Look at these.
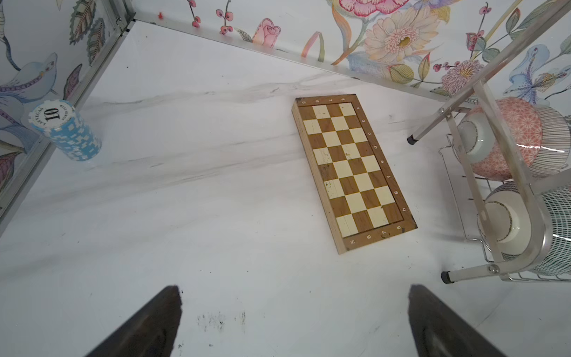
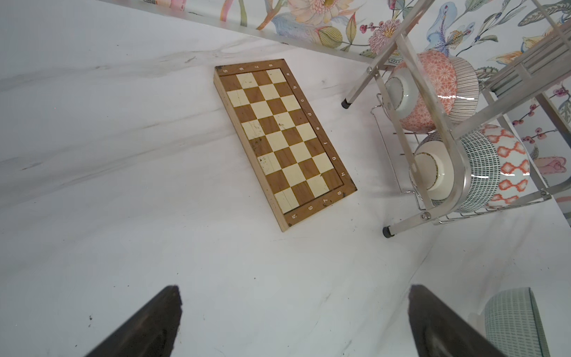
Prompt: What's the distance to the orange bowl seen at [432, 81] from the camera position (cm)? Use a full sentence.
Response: The camera sees the orange bowl seen at [432, 81] at a depth of 30.4 centimeters.

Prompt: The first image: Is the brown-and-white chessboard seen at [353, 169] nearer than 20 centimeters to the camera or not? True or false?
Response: false

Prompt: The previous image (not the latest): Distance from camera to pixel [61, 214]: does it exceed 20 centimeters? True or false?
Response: true

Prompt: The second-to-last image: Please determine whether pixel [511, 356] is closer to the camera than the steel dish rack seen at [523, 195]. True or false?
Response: false

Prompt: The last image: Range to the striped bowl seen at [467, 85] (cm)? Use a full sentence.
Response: The camera is separated from the striped bowl seen at [467, 85] by 32.6 centimeters.

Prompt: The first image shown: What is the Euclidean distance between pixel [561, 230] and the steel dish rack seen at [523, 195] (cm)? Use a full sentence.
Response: Pixel [561, 230] and the steel dish rack seen at [523, 195] sit about 5.4 centimeters from each other.

